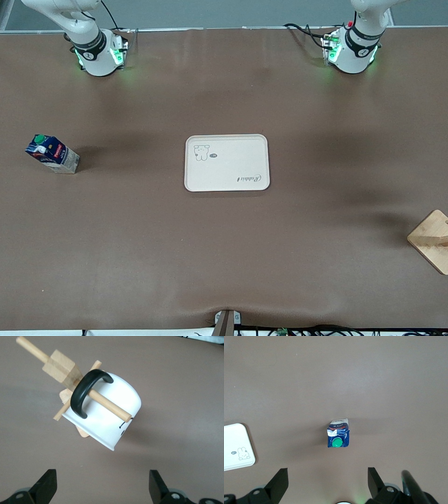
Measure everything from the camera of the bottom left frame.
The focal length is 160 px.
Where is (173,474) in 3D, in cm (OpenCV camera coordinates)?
(19.6, 17.2, 49.4)

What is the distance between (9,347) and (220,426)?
2.354 ft

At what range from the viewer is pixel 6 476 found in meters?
0.491

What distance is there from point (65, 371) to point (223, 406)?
20.75 inches

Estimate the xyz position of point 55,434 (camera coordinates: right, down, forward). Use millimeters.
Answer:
(-178, 44, 494)

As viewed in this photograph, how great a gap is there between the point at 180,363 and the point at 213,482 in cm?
39.3

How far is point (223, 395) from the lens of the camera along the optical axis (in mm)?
498

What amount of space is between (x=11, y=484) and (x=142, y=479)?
1.343ft

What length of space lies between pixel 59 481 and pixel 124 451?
0.222 metres

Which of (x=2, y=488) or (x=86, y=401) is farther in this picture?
(x=2, y=488)

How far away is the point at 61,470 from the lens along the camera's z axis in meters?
0.493

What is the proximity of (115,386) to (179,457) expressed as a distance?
390mm

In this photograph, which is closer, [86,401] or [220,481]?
[86,401]

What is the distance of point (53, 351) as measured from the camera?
49.8 cm

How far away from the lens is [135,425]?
49.6 centimetres

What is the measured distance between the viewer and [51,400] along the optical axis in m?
0.496

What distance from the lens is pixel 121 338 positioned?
19.63 inches

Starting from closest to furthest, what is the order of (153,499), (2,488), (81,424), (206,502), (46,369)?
(206,502) → (153,499) → (46,369) → (81,424) → (2,488)

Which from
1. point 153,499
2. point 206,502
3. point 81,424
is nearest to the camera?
point 206,502

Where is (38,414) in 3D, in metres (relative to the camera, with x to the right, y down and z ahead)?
(-0.231, -0.016, 0.495)

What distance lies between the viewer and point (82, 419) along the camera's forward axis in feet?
0.656

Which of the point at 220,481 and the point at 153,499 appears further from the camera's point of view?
the point at 220,481

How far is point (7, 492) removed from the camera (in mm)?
490
